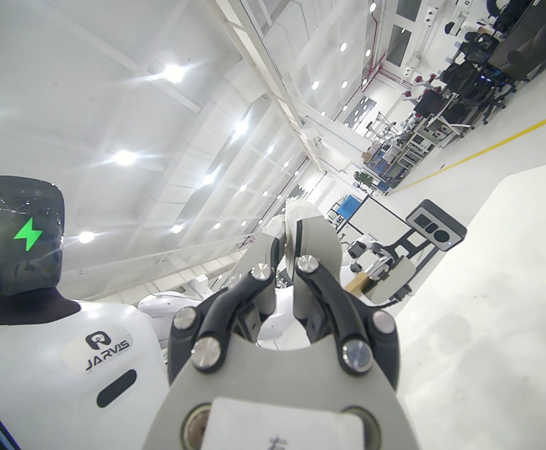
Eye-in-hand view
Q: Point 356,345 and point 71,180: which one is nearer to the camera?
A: point 356,345
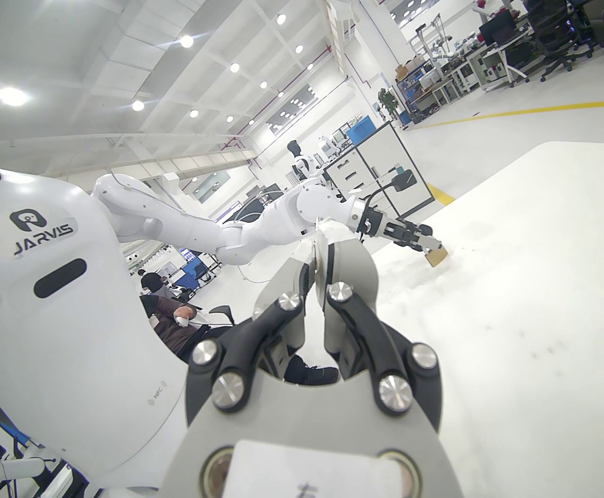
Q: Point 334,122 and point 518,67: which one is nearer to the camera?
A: point 518,67
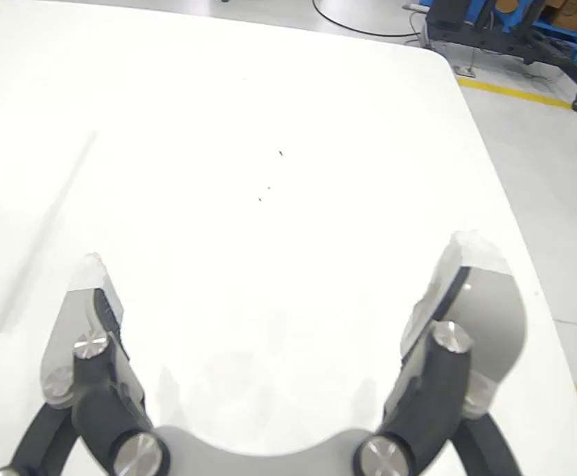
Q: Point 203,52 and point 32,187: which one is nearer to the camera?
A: point 32,187
